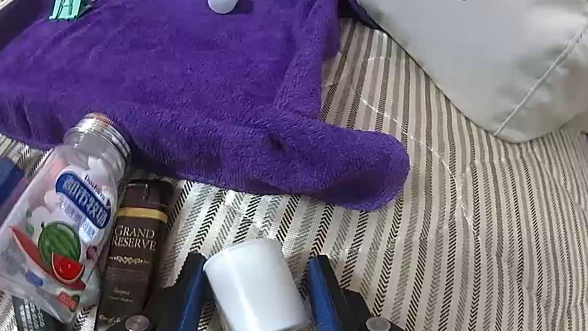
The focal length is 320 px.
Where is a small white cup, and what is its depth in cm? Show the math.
Location: (255, 292)
Opposite edges: (216, 305), (292, 278)
Apparent span = √((292 - 216)² + (305 - 278)²) = 81 px
True span ≈ 2.6 cm
Depth = focal length × true span / apparent span = 320 × 2.6 / 81 = 10.3 cm
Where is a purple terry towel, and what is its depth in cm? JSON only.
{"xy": [214, 98], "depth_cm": 17.4}
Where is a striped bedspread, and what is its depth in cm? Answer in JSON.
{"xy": [513, 247], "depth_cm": 12.8}
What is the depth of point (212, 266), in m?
0.104
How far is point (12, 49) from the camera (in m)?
0.226
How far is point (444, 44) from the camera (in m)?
0.166
